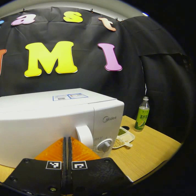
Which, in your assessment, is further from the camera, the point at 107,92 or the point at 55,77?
the point at 107,92

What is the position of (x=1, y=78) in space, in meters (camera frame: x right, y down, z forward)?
(-0.547, -0.144, 0.269)

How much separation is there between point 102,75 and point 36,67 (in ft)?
1.493

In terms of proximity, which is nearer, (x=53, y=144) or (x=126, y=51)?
(x=53, y=144)

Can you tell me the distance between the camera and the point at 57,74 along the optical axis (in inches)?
19.03

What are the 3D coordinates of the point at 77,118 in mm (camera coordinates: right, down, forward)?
(-31, 35, 128)

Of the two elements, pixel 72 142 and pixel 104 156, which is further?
pixel 104 156

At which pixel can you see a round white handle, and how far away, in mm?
(84, 136), 122 mm

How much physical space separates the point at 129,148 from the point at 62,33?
883 millimetres

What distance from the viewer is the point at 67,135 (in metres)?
0.126

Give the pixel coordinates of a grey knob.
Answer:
(104,146)

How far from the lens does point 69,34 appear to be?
481 millimetres

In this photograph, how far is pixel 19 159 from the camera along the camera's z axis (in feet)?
0.277

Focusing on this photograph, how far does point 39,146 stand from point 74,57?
0.593 meters

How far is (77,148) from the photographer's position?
99 mm

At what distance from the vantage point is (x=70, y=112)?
12.2cm

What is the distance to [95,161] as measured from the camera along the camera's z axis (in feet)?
0.218

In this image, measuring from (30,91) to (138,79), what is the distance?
2.959 ft

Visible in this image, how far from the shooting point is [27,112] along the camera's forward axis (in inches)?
3.88
